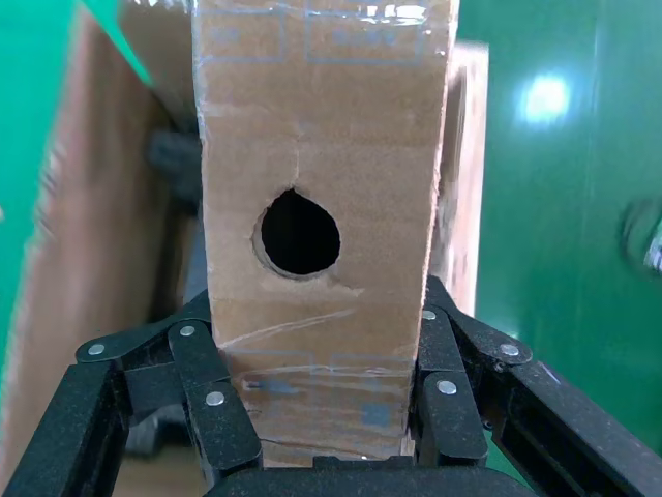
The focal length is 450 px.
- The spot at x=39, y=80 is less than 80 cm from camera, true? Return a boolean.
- True
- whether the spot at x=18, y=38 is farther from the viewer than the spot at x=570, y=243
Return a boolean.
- False
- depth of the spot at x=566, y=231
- Looks like 56.7 cm.
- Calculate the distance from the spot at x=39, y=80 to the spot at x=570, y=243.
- About 64.5 cm, straight-line.
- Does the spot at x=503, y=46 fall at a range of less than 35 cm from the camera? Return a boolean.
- False
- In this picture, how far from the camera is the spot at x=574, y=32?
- Around 58.5 cm.
